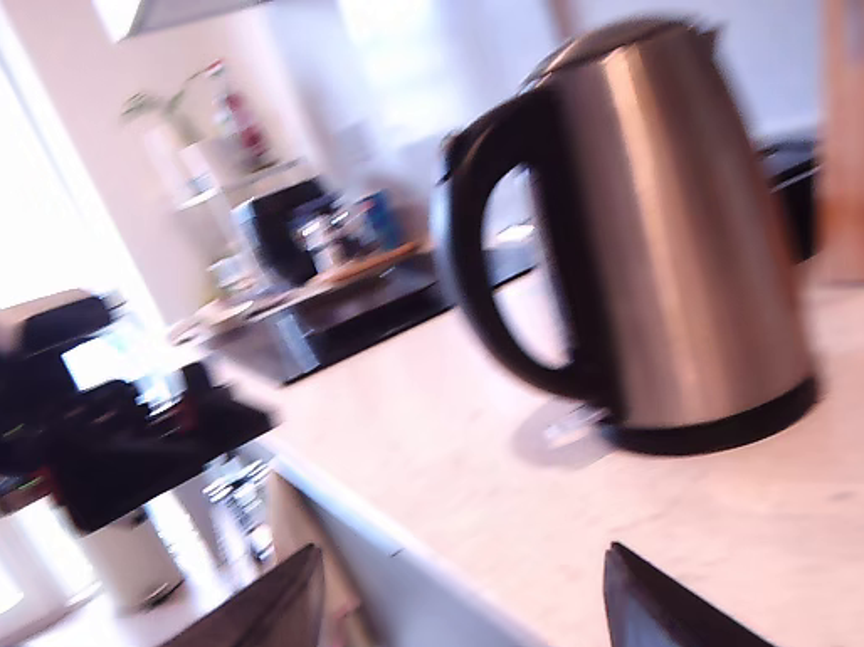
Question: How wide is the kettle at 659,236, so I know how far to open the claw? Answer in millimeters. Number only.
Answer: 204

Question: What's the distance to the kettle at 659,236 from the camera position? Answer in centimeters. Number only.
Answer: 44.0

